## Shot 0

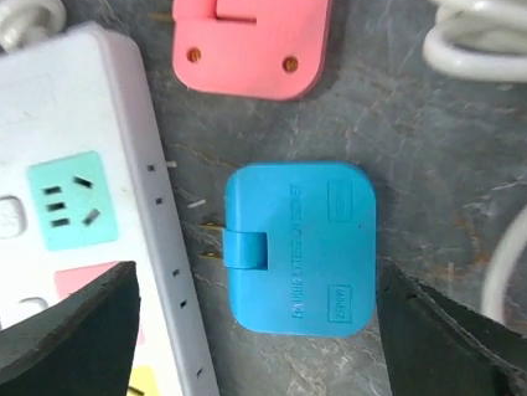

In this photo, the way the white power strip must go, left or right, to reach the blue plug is right.
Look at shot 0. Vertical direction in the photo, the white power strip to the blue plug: down.
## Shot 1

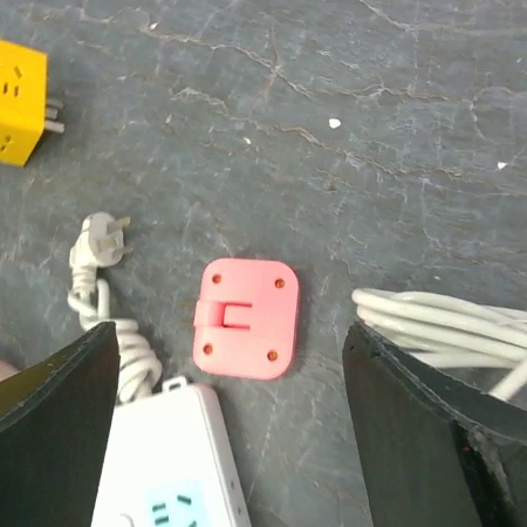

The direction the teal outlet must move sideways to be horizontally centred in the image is right.
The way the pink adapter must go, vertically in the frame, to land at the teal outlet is down.
